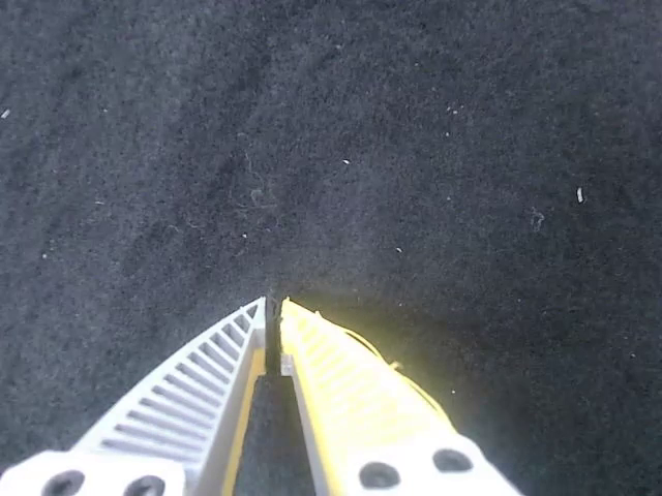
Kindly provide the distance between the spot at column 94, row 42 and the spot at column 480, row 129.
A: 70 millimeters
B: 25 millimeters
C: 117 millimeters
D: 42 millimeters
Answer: C
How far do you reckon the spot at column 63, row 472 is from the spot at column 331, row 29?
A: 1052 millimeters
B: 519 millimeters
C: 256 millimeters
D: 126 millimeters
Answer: D
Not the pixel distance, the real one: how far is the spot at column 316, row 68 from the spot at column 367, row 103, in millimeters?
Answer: 18 millimeters
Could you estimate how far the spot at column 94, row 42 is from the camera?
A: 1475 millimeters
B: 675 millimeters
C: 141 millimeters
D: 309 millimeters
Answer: C
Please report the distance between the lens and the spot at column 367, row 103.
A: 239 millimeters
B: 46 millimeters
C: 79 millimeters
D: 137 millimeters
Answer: D
